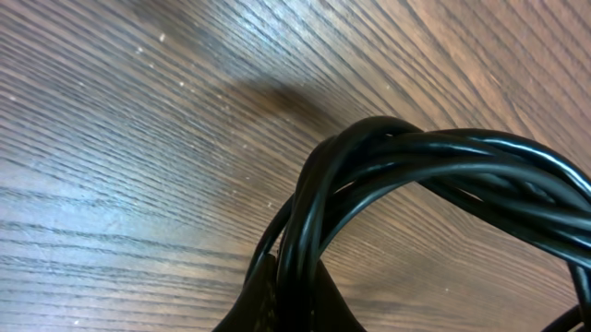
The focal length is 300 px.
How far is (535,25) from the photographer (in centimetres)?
17.5

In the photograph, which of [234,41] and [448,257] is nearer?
[234,41]

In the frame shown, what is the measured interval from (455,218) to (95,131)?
236 mm

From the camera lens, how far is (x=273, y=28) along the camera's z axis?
134 mm

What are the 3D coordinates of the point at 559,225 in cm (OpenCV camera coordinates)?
(6.8, 1.5, 7.7)

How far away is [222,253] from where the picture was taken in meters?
0.177

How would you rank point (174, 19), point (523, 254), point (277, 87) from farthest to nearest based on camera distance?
point (523, 254) > point (277, 87) > point (174, 19)

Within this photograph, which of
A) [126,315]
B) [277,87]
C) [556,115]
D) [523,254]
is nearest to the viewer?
[277,87]

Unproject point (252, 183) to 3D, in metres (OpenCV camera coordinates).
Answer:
(-0.024, 0.009, 0.163)

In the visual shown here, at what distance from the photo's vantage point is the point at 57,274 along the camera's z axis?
15.2 cm

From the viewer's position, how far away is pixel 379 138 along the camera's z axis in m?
0.082

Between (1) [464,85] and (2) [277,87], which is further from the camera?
(1) [464,85]

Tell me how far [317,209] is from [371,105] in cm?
11.0

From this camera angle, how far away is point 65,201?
0.453ft

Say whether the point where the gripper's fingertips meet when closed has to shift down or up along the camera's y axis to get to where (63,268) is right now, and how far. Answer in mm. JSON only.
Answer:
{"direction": "down", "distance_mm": 19}

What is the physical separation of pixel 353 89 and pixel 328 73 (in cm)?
1.7

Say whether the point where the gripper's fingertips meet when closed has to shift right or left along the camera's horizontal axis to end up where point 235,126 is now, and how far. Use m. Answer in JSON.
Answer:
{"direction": "left", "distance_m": 0.029}

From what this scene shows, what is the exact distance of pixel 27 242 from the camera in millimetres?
141

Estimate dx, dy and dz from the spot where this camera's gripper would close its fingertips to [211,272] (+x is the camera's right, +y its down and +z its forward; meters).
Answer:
(-0.050, 0.030, 0.085)

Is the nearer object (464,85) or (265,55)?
(265,55)

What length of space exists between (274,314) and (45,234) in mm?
134

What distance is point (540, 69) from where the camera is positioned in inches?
7.49

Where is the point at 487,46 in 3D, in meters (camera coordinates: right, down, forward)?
(0.110, -0.069, 0.171)

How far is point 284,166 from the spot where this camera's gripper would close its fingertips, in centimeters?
7.8

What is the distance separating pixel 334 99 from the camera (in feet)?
0.515

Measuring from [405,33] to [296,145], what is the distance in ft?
0.264

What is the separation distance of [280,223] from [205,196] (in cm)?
7.9
